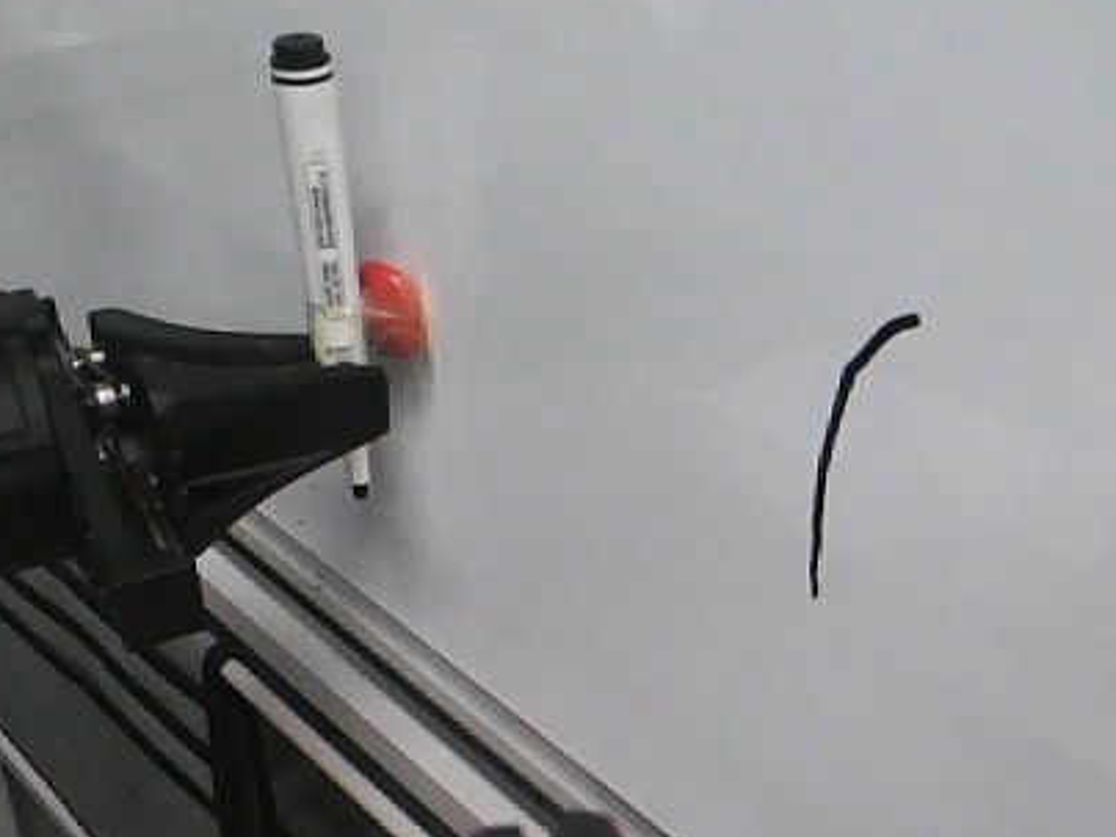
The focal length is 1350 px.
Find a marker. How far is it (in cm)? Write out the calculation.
Location: (316, 197)
Edges: (297, 35), (340, 364)
Size in pixels = sqrt((340 - 297)^2 + (364 - 35)^2) = 332 px
Actual size ≈ 8.5 cm
Depth = focal length * actual size / size in pixels = 1350 * 8.5 / 332 = 34.6 cm
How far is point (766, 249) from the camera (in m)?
0.282
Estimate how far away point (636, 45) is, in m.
0.287
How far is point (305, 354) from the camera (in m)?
0.377
